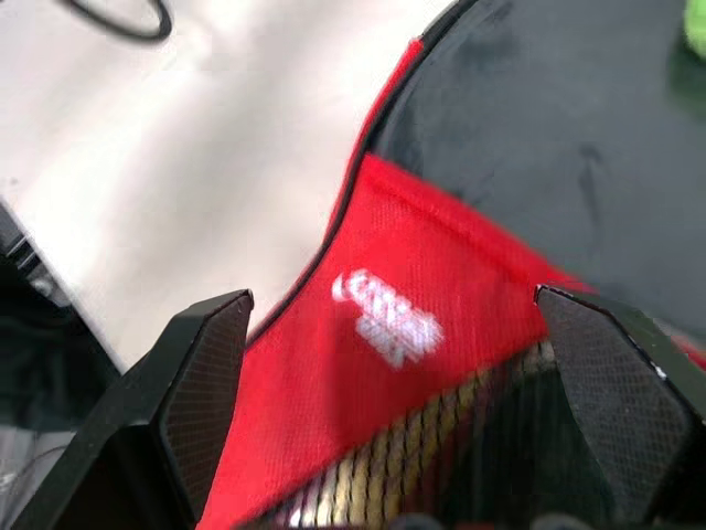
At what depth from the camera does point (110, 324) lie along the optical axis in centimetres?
19.5

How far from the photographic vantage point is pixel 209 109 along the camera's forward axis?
222 mm

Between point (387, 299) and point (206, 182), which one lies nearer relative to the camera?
point (387, 299)

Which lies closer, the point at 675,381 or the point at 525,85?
the point at 675,381

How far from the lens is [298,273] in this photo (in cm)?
16.7

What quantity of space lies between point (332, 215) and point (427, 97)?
0.062 metres

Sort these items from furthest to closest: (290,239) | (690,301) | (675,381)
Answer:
(290,239)
(690,301)
(675,381)

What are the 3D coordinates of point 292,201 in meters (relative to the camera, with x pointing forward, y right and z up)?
(0.182, -0.023, 0.027)

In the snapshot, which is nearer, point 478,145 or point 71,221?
point 478,145

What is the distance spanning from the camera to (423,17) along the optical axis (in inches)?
7.59

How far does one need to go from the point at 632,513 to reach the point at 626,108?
5.09 inches

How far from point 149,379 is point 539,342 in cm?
9.4

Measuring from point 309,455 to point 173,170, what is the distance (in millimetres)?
156

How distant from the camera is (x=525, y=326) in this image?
117 millimetres

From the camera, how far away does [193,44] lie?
245 millimetres

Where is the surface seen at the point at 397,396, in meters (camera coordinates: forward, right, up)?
(0.123, 0.014, -0.037)

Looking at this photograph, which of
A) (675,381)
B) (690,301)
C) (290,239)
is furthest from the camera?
(290,239)

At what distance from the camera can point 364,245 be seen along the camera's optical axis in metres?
0.148

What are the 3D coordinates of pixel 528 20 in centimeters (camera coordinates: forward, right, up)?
(17.0, 7.2, 9.7)

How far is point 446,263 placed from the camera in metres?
0.134

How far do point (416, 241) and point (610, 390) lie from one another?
76mm

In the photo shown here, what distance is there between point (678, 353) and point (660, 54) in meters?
0.130

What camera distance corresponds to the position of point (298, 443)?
4.97 inches
